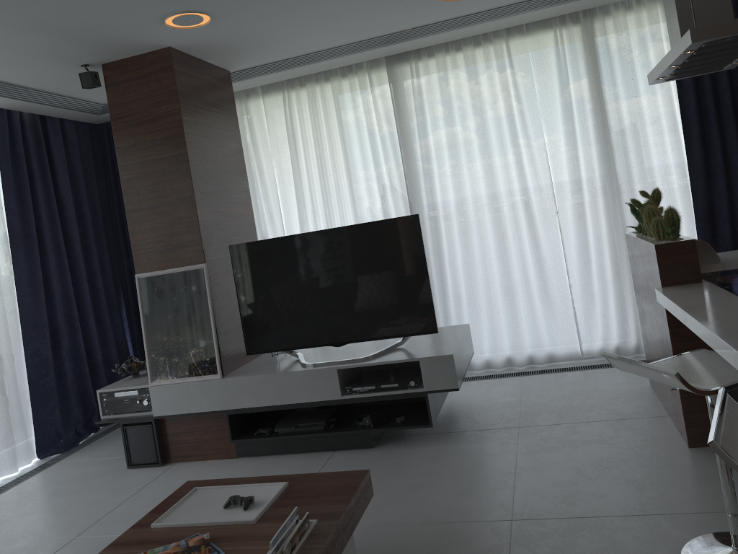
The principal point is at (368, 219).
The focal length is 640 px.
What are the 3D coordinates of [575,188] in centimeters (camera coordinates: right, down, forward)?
(153, -23, 470)

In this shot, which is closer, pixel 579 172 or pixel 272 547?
pixel 272 547

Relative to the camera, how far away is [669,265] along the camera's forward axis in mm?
2969

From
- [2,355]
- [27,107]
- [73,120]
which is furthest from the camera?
[73,120]

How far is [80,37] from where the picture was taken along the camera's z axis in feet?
11.5

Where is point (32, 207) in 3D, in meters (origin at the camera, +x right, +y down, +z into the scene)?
(-2.53, -0.10, 4.78)

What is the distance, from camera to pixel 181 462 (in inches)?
156

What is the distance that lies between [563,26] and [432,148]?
4.34 feet

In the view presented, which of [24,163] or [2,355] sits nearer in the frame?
[2,355]

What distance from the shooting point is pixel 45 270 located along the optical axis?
4.87 meters

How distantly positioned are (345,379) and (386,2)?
224cm

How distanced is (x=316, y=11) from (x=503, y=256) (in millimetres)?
2295

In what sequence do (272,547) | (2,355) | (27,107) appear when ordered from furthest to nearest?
(27,107), (2,355), (272,547)

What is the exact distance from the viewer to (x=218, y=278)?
401 centimetres

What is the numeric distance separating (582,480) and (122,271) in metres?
4.31

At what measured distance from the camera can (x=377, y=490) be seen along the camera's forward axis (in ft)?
10.1

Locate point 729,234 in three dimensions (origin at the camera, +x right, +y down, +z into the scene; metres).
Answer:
(2.50, 0.10, 4.42)

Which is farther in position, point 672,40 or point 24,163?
point 24,163

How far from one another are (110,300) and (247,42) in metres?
2.76

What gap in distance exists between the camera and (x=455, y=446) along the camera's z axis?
11.5 feet

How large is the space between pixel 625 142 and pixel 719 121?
0.62m

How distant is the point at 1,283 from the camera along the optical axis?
4454 millimetres

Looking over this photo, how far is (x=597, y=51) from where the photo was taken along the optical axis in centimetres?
466
